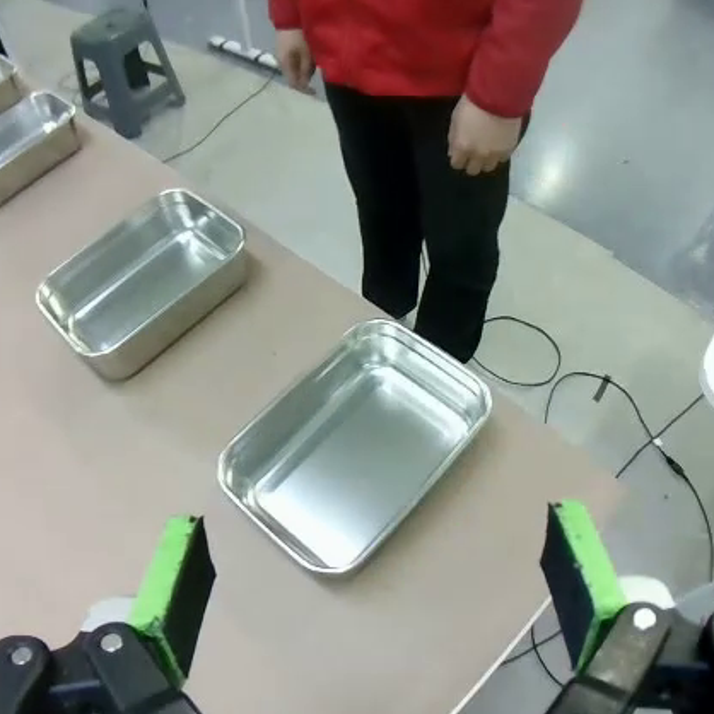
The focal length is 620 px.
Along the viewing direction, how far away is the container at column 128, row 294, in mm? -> About 578 millimetres from the camera.
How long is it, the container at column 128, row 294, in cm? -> It's about 19.2 centimetres long.
